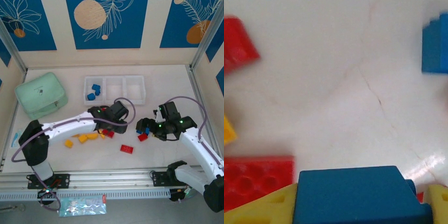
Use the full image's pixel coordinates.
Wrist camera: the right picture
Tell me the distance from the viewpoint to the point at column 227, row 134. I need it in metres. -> From the viewpoint of this photo, the point at column 227, row 134 is 0.173 m away.
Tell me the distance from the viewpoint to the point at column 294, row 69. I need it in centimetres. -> Along the camera's viewing axis, the point at column 294, row 69 is 19.7 cm out.
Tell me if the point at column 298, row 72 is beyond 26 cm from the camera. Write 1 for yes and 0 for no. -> 0
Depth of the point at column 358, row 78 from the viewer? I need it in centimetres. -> From where the picture was taken, the point at column 358, row 78 is about 20.2 cm away.
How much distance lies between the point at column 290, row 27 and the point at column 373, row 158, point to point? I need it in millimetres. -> The real-world distance between the point at column 290, row 27 and the point at column 373, row 158 is approximately 120 mm.
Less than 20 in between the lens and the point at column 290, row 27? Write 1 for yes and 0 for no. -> 1
